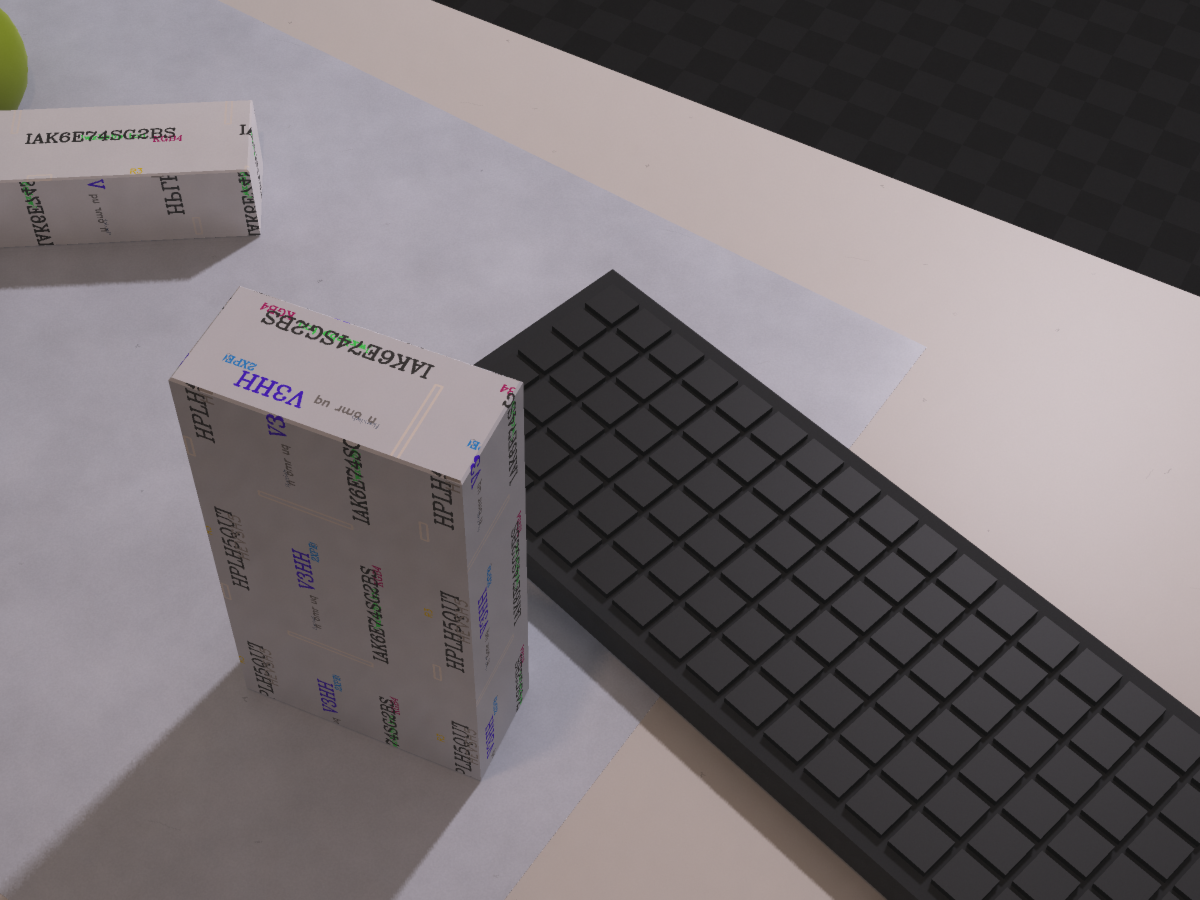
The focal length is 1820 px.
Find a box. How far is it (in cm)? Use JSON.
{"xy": [363, 524], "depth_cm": 54.1}
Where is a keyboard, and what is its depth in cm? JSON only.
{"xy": [838, 627], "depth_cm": 66.3}
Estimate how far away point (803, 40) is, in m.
2.13
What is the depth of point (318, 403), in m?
0.52
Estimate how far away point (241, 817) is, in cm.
63.0
